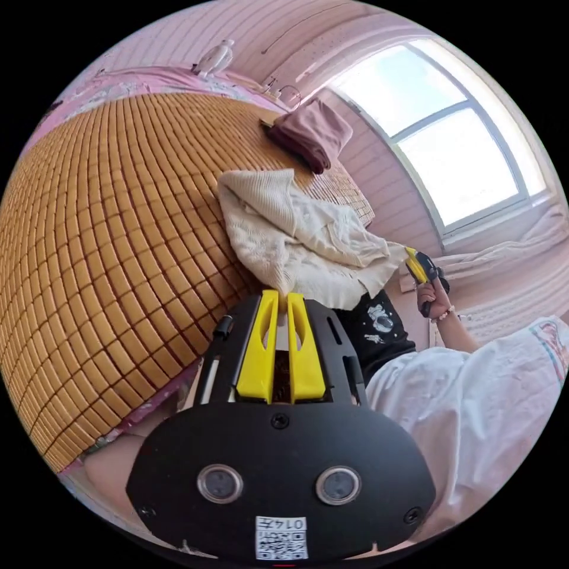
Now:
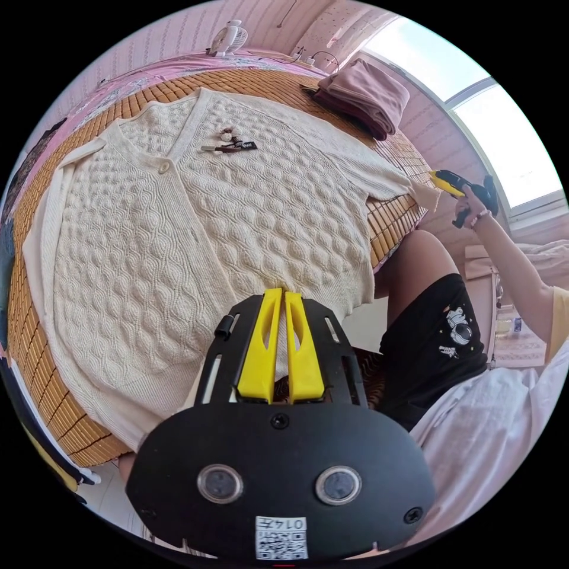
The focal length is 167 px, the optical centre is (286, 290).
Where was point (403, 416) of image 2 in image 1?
hidden
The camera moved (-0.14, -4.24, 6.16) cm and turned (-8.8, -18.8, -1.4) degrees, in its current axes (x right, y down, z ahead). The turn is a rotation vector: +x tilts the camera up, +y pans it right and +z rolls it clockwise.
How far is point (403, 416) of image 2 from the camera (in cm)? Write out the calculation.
Same point in image 1: hidden, so can't triangulate
Estimated depth ≈ 16.2 cm
